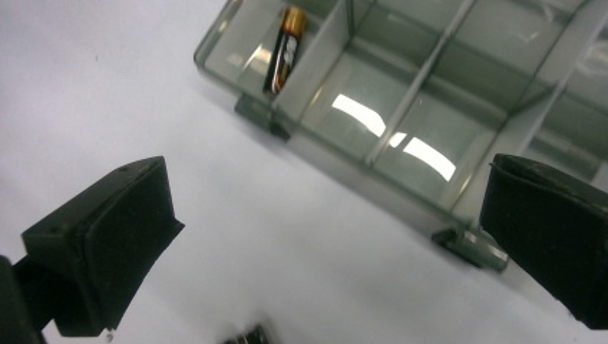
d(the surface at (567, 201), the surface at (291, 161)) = 13.2 cm
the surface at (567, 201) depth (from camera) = 6.3 cm
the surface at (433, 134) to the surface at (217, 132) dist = 12.4 cm
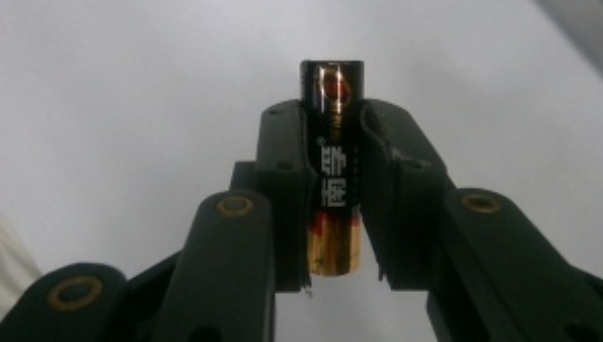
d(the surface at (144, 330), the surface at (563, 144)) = 12.7 cm
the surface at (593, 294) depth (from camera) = 5.6 cm
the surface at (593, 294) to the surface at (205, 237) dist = 5.2 cm
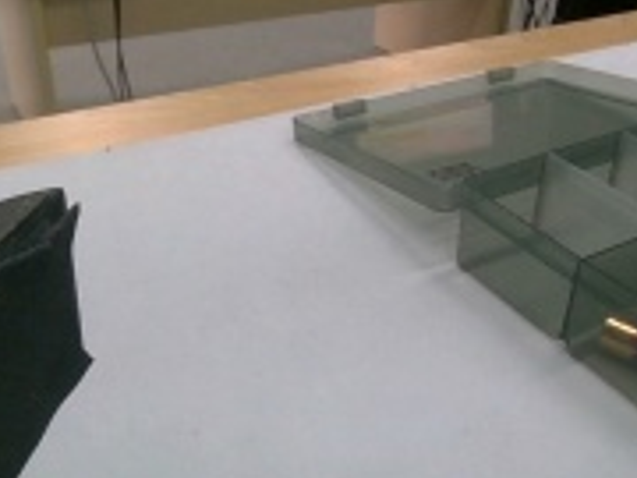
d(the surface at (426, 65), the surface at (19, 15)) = 126.2 cm
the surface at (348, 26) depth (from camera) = 244.8 cm
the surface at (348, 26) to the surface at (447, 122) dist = 207.3 cm
